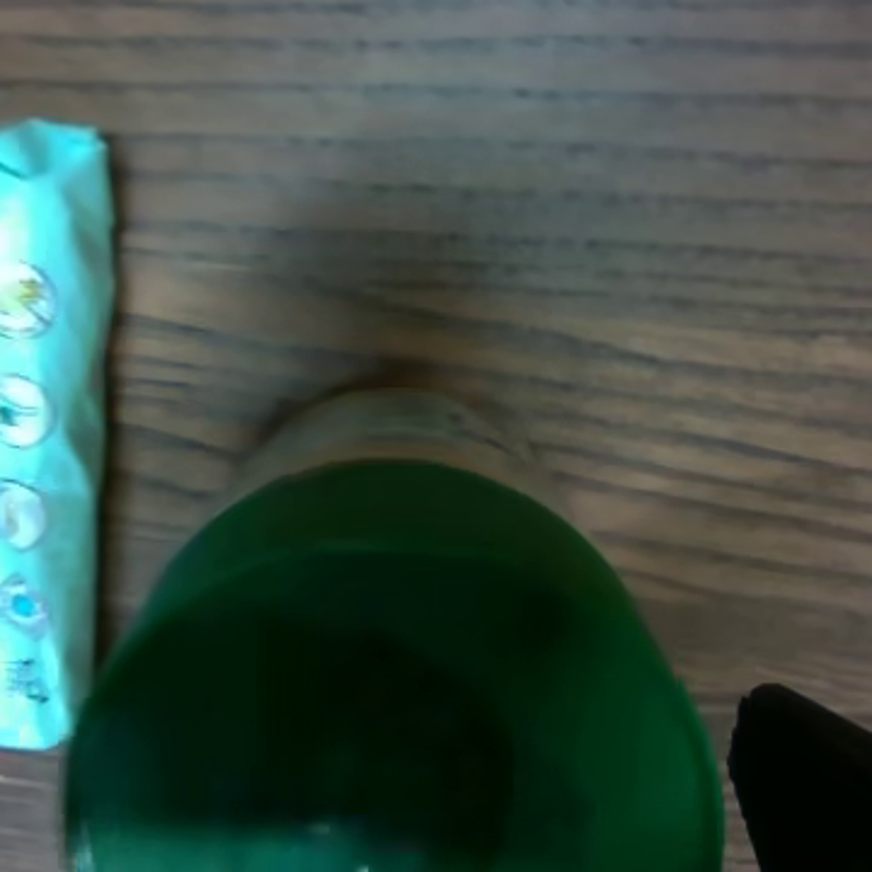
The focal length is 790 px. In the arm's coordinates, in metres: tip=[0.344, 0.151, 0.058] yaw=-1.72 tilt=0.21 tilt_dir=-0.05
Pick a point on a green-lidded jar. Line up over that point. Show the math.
Green-lidded jar: pixel (386, 703)
Spot straight below the gripper: (369, 537)
Offset right in the picture ≈ 0.003 m
Offset up in the picture ≈ 0.019 m, ignoring height (the point only appears below the landing spot because of the viewpoint)
Picture right, in the arm's axes = (cos(yaw), sin(yaw)) = (cos(-1.72), sin(-1.72)) = (-0.149, -0.989)
Picture up, in the arm's axes = (-sin(yaw), cos(yaw)) = (0.989, -0.149)
Move = offset right · picture right + offset up · picture up = 0.003 · (-0.149, -0.989) + 0.019 · (0.989, -0.149) = (0.018, -0.006) m
Target = tip + move = (0.344, 0.151) + (0.018, -0.006) = (0.362, 0.145) m
Length of the move = √(0.018² + (-0.006)²) = 0.019 m
Lined up before moving (within 0.02 m)? 0.019 < 0.02, so yes
